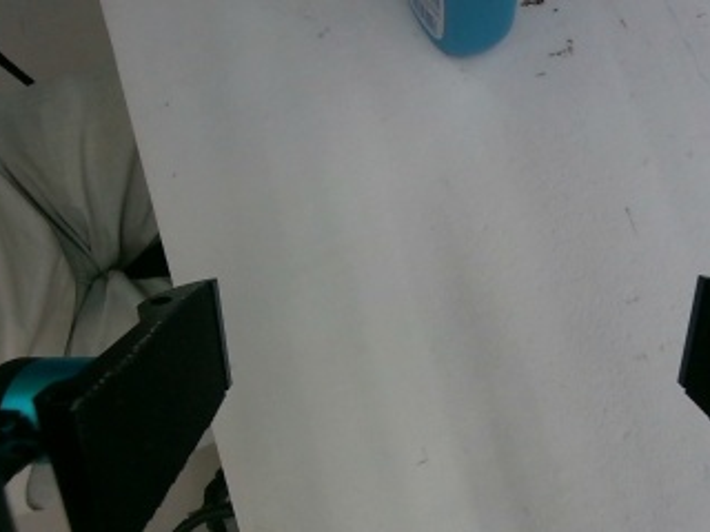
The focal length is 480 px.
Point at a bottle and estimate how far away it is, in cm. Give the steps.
Location: (464, 25)
Endpoints: (422, 28), (509, 28)
Apparent size = 509 - 422 = 87 px
Physical size ≈ 4.5 cm
Distance = focal length × physical size / apparent size = 480 × 4.5 / 87 = 24.8 cm
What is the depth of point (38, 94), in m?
0.417
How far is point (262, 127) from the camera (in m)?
0.267
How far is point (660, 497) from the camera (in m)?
0.227
